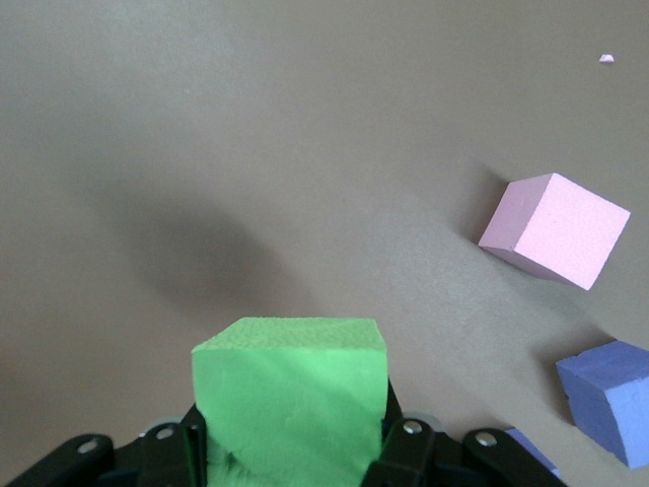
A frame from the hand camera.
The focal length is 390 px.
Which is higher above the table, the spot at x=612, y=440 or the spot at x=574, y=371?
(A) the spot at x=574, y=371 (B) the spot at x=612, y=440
B
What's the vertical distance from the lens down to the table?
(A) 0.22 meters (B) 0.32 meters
B
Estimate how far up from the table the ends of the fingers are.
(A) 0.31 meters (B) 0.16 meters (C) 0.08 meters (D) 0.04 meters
B
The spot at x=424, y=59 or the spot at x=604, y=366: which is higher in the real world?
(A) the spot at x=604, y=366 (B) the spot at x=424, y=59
A
